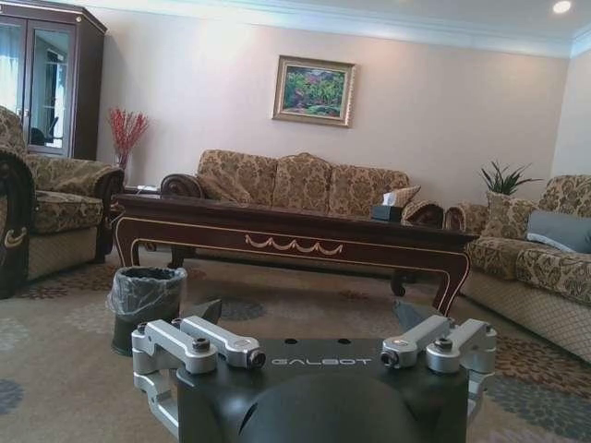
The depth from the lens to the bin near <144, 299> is 3.8 ft.
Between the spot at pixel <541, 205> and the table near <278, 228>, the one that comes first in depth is the table near <278, 228>.
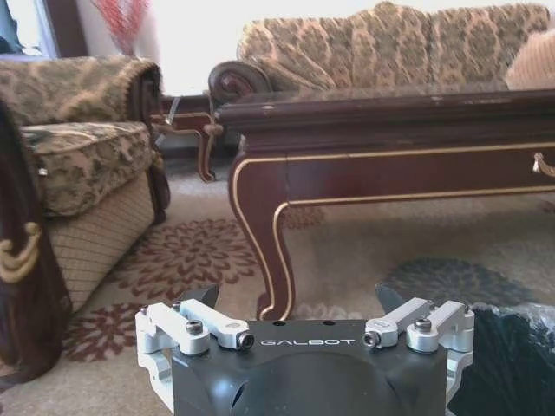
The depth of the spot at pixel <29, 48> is 7.0 ft.
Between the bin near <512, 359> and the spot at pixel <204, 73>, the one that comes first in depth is the bin near <512, 359>.
